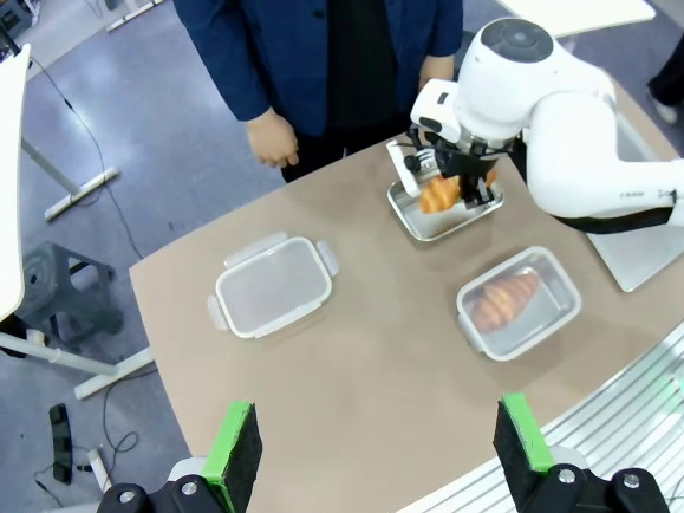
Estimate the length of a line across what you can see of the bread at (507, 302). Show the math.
True size ≈ 7.0 cm
Edges: (489, 284), (519, 314)
Apparent size = √((519 − 489)² + (314 − 284)²) = 42 px
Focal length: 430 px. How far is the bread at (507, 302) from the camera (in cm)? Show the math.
Distance = focal length × true size ÷ apparent size = 430 × 7.0 ÷ 42 = 71.7 cm
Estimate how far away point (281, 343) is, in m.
0.690
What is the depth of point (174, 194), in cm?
180.0
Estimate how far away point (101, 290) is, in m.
1.608
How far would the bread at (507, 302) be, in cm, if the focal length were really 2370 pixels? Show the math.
Distance = focal length × true size ÷ apparent size = 2370 × 7.0 ÷ 42 = 395.0 cm
